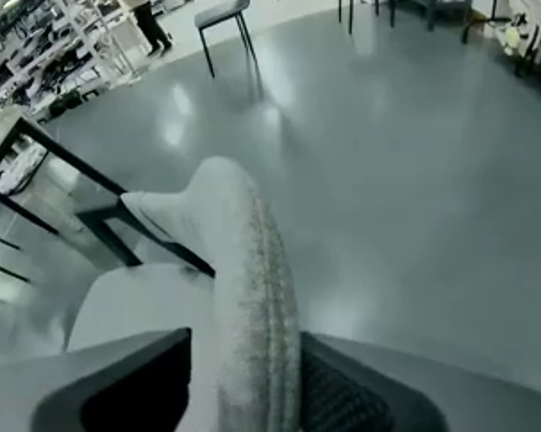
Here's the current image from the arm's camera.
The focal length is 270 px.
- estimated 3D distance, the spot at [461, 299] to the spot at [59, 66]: 370.9 centimeters.
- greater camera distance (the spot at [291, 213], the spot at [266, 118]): The spot at [266, 118].
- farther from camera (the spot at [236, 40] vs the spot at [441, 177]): The spot at [236, 40].
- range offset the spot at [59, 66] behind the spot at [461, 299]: 144.4 centimeters.
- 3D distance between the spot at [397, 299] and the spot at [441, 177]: 50.7 centimeters.
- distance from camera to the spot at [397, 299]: 77.2 centimeters.
